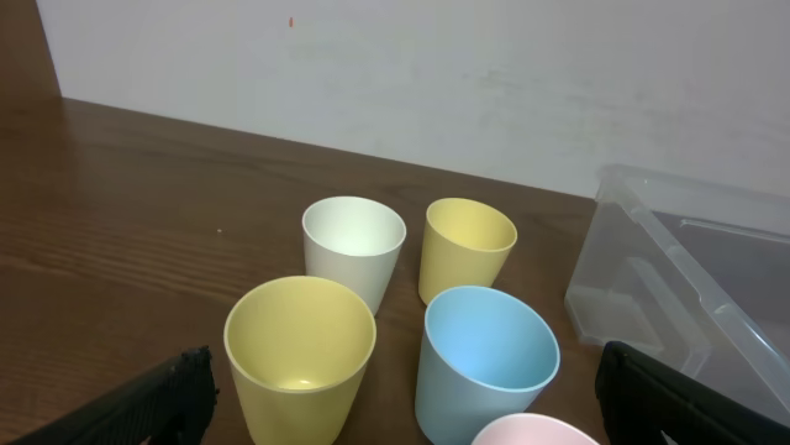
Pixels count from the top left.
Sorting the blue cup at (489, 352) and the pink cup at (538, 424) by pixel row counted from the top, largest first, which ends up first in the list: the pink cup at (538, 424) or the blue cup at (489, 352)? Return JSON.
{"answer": "the pink cup"}
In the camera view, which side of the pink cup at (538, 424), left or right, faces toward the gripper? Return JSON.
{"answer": "left"}
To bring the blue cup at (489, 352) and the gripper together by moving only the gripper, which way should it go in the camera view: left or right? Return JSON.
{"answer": "right"}
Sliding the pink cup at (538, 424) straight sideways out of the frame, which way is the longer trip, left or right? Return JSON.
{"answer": "left"}
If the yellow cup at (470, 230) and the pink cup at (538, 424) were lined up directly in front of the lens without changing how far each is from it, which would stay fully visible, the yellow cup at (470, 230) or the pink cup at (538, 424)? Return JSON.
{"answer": "the pink cup"}
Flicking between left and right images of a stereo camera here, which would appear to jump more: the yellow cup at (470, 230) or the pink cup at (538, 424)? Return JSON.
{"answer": "the pink cup"}
